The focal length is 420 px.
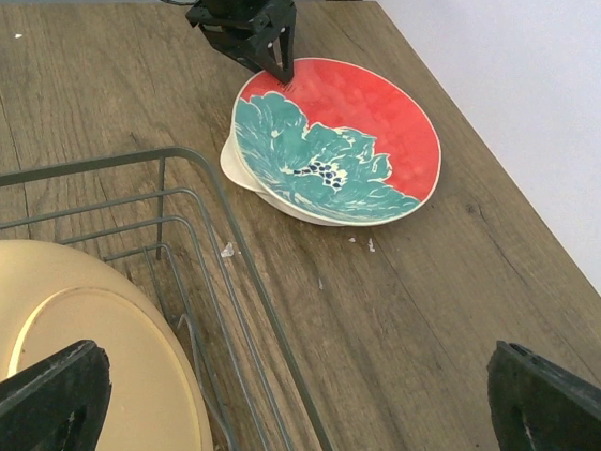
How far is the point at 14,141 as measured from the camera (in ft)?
1.17

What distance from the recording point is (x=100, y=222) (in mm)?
343

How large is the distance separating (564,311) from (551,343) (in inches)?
1.83

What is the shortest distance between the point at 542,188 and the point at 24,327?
1.715 feet

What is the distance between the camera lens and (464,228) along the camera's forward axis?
1.500ft

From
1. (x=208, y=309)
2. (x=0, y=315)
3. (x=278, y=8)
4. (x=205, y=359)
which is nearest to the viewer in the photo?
(x=0, y=315)

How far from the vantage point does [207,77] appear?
0.46 meters

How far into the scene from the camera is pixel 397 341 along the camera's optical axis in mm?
367

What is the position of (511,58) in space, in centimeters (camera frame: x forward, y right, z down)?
(48.7, 24.8, -19.6)

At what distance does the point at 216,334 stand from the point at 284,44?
28.6 centimetres

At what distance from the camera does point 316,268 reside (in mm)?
380

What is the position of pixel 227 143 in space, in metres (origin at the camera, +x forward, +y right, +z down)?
(0.387, -0.068, -0.077)

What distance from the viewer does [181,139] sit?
0.41 meters

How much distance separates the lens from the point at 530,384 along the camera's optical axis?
79mm

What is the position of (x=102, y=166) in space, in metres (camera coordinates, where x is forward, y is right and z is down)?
(0.243, -0.117, -0.035)

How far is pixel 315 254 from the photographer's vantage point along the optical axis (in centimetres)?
38.7

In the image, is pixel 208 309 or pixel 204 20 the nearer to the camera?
pixel 208 309

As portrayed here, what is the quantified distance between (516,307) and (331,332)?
20.3 cm

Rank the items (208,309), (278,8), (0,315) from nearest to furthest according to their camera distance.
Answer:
1. (0,315)
2. (208,309)
3. (278,8)

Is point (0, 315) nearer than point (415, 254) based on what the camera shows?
Yes

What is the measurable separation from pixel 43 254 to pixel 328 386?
0.23m

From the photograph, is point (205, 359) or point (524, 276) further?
point (524, 276)

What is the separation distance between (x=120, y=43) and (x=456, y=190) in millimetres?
414
